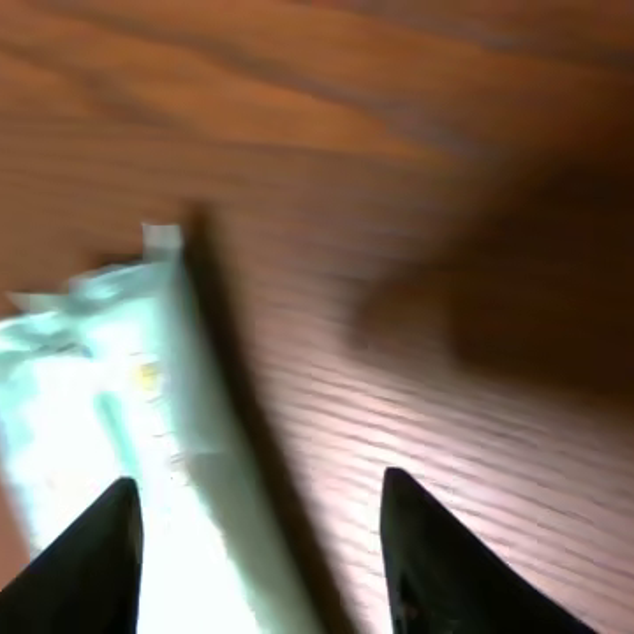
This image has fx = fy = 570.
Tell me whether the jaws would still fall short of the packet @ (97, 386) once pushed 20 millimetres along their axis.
yes

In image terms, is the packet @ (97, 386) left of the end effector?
yes

